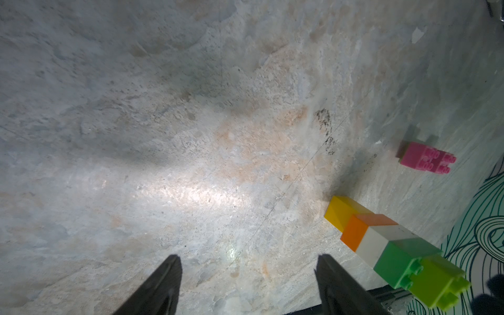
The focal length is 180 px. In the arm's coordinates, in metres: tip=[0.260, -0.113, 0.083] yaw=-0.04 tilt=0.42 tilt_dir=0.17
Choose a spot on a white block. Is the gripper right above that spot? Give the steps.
White block: pixel (382, 243)
Going straight down, the gripper lands at: (215, 190)
Error right in the picture ≈ 0.136 m
Error up in the picture ≈ -0.046 m
Picture right, in the arm's axes = (cos(yaw), sin(yaw)) = (cos(-0.04), sin(-0.04)) = (0.999, -0.040)
Picture up, in the arm's axes = (-sin(yaw), cos(yaw)) = (0.040, 0.999)
Move = error right × picture right + error up × picture up = 0.136 × (0.999, -0.040) + (-0.046) × (0.040, 0.999) = (0.134, -0.051) m
Goal = tip + move = (0.260, -0.113) + (0.134, -0.051) = (0.394, -0.164) m
Length of the move = √(0.134² + (-0.051)²) = 0.143 m
Lined up (within 0.02 m)? 0.143 ≥ 0.02, so no
